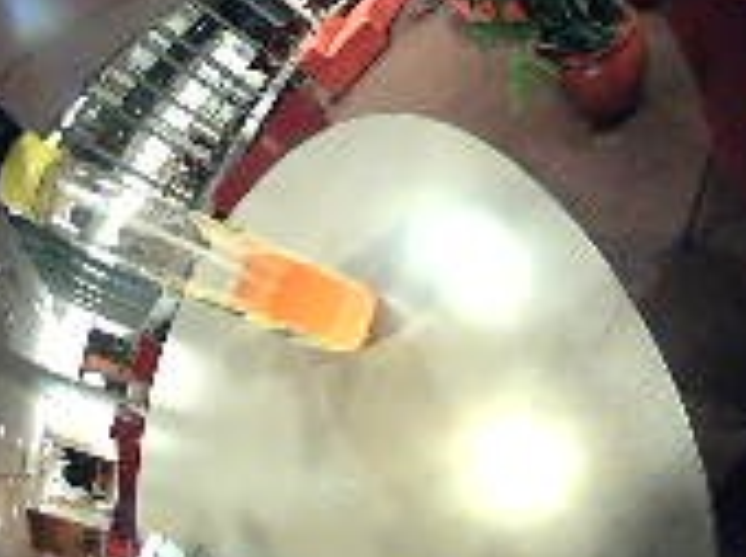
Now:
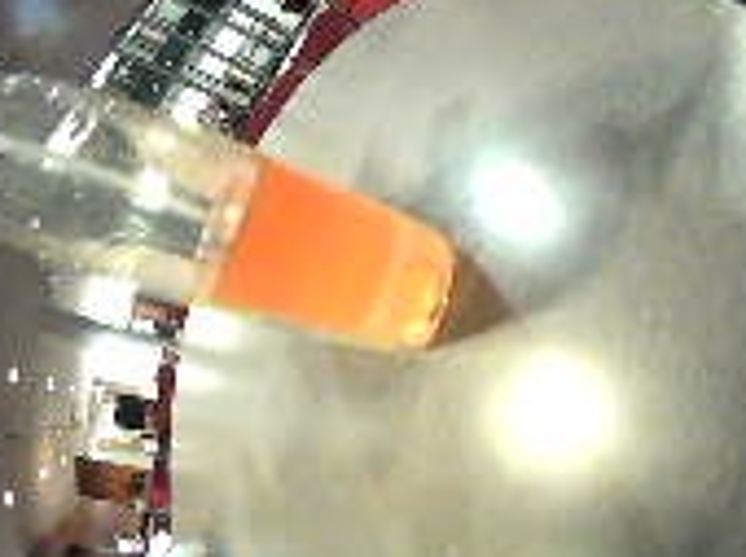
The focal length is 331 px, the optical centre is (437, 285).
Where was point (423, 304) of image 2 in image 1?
[360, 328]
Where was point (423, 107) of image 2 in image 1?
[363, 213]
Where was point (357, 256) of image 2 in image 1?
[327, 299]
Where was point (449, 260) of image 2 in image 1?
[372, 303]
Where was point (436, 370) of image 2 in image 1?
[366, 359]
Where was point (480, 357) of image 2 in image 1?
[385, 348]
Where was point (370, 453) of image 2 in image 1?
[331, 413]
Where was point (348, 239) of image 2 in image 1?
[324, 292]
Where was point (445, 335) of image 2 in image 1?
[370, 341]
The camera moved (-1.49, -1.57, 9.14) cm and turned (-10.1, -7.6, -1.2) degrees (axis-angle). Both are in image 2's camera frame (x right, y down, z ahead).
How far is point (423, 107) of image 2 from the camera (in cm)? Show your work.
Match in image 1: (363, 213)
Lens distortion: too large to triangulate
Depth by eye ≈ 13.3 cm
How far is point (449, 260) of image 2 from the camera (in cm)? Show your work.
Match in image 1: (372, 303)
Lens distortion: small
With the camera's turn undone = (372, 303) rotated by (10.1, 7.6, 1.2) degrees = (417, 244)
Parallax in x = 417 - 449 = -32 px
Pixels from centre = 417 - 437 = -20 px
Depth = (focal length · move right - pixels from centre · move ahead) / parallax = (331 · (-1.49) - (-20) · 9.14) / (-32) = (-493.19 - (-182.8)) / (-32) = -310.39 / (-32) = 9.7 cm
